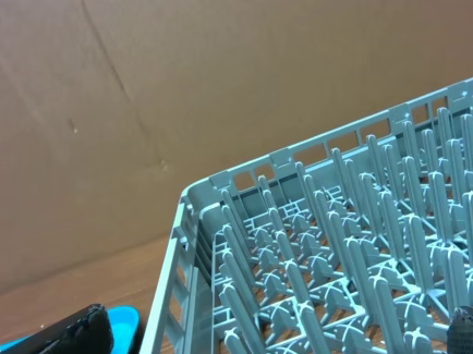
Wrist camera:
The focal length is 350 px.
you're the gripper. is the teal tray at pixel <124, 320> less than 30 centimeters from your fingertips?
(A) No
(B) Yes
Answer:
A
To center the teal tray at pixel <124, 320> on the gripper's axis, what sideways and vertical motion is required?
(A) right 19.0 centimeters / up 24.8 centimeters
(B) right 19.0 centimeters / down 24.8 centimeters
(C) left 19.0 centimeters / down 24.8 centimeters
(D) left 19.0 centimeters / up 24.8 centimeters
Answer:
C
